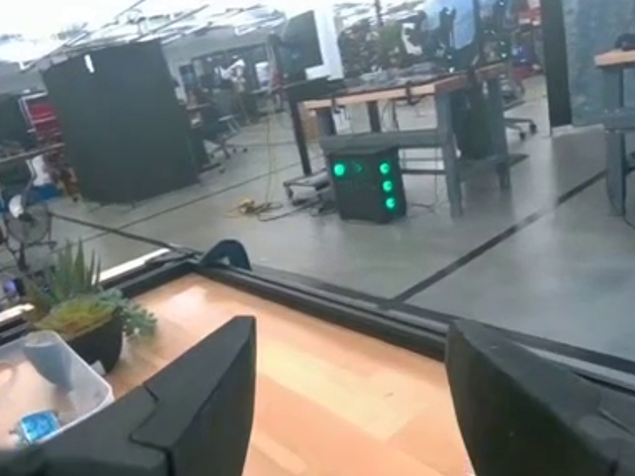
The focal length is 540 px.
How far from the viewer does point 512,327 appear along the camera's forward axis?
223.3 centimetres

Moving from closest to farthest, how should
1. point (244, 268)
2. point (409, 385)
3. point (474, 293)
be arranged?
point (409, 385), point (244, 268), point (474, 293)

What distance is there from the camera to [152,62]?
4576 mm

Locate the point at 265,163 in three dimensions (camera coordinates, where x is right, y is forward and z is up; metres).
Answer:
(-0.480, 4.995, 0.682)

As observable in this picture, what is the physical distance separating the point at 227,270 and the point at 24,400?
323 mm

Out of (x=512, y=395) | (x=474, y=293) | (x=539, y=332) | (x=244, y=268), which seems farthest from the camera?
(x=474, y=293)

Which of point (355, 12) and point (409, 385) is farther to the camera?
point (355, 12)

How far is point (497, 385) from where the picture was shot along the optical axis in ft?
0.277

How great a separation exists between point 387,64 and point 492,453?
4130mm

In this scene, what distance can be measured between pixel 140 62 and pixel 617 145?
363.4cm

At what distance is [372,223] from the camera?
3.656 m

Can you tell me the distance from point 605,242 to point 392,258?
3.651 feet

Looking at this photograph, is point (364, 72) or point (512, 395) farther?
point (364, 72)

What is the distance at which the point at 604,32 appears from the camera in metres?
4.045

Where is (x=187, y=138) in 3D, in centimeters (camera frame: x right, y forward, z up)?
(-115.8, 479.1, 88.0)

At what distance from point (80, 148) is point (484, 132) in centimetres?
324.7

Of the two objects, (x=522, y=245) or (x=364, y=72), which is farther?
(x=364, y=72)

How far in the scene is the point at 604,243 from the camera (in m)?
2.841

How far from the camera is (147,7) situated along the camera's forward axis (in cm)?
455.2

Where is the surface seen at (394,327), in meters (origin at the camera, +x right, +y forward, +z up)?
(0.072, 0.506, -0.084)

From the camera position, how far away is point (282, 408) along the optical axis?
434 millimetres

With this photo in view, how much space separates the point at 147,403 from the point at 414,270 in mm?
2823

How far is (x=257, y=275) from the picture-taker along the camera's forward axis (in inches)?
28.22
